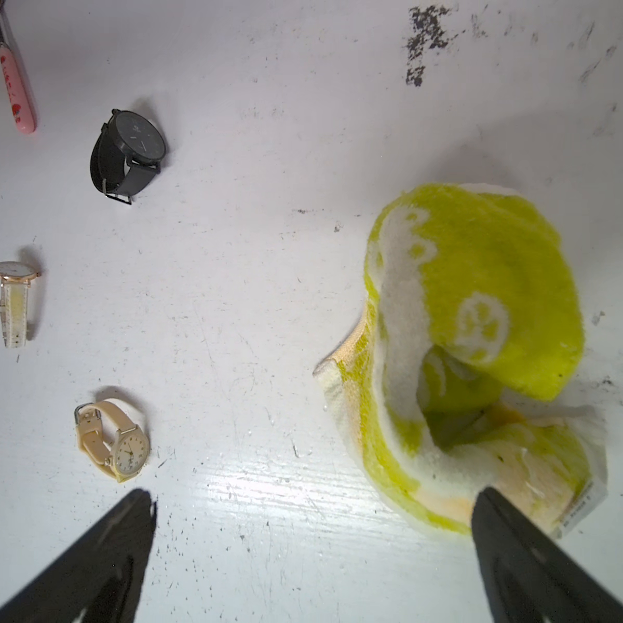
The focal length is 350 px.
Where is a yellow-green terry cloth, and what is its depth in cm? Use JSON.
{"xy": [470, 327], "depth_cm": 11.6}
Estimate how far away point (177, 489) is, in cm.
28.9
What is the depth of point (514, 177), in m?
0.210
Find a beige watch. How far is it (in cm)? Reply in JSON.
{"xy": [120, 459], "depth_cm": 27.4}
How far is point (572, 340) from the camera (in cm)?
14.4
